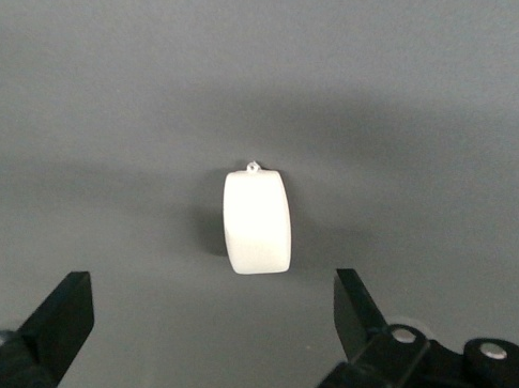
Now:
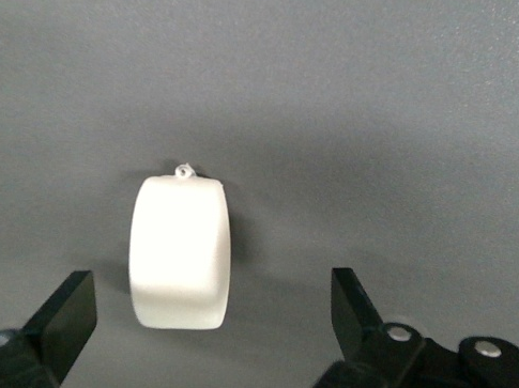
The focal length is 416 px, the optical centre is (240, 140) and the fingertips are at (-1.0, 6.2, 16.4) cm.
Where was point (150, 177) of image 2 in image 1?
[229, 173]
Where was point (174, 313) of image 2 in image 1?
[257, 266]
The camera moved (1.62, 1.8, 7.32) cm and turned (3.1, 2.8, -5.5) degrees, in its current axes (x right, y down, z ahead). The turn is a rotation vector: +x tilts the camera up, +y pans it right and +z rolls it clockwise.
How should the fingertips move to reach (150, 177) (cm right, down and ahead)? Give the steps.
Same point in image 1: (229, 173)
Lens distortion: small
Corrected for the turn = (229, 173) rotated by (-3.1, -2.8, 5.5) degrees = (204, 194)
Shift in x = 204 - 150 = 54 px
Pixels from centre = 204 - 240 = -36 px
Depth = (focal length * move right - pixels from centre * move ahead) / shift = (416 * 1.62 - (-36) * 7.32) / 54 = (673.92 - (-263.52)) / 54 = 937.44 / 54 = 17.4 cm
Right of the camera = (x - centre x) * depth / focal length = (150 - 240) * 17.4 / 416 = -3.8 cm
Down from the camera = (y - centre y) * depth / focal length = (177 - 140) * 17.4 / 416 = 1.5 cm
From the fingertips = (right, down, depth) - fingertips = (-3.8, 1.5, 17.4) - (-1.0, 6.2, 16.4) = (-2.8, -4.7, 1.0) cm
Between the fingers? no
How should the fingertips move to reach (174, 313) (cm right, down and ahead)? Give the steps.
Same point in image 1: (257, 266)
Lens distortion: small
Corrected for the turn = (257, 266) rotated by (-3.1, -2.8, 5.5) degrees = (223, 291)
Shift in x = 223 - 174 = 49 px
Pixels from centre = 223 - 240 = -17 px
Depth = (focal length * move right - pixels from centre * move ahead) / shift = (416 * 1.62 - (-17) * 7.32) / 49 = (673.92 - (-124.44)) / 49 = 798.36 / 49 = 16.3 cm
Right of the camera = (x - centre x) * depth / focal length = (174 - 240) * 16.3 / 416 = -2.6 cm
Down from the camera = (y - centre y) * depth / focal length = (313 - 140) * 16.3 / 416 = 6.8 cm
From the fingertips = (right, down, depth) - fingertips = (-2.6, 6.8, 16.3) - (-1.0, 6.2, 16.4) = (-1.6, 0.6, -0.1) cm
Between the fingers? yes
